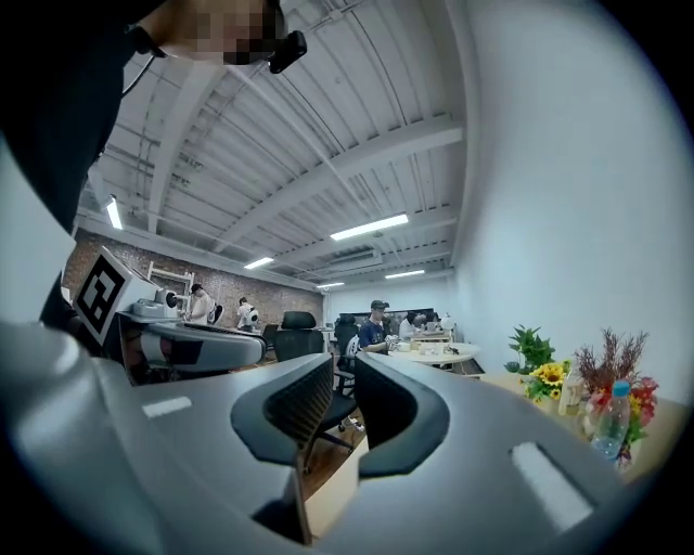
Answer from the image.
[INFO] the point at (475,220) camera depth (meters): 2.00
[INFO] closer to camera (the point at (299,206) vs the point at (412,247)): point at (299,206)
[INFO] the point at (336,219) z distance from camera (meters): 3.10
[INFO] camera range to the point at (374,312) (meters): 2.20
